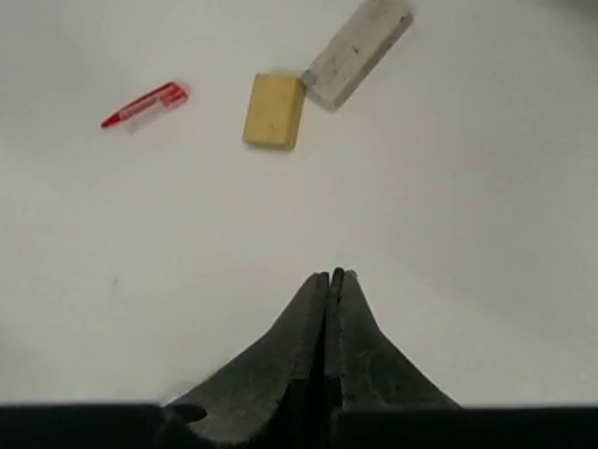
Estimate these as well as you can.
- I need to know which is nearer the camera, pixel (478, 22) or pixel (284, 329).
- Pixel (284, 329)
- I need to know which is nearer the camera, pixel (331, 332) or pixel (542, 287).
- Pixel (331, 332)
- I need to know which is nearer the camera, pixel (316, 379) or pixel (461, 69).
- Pixel (316, 379)
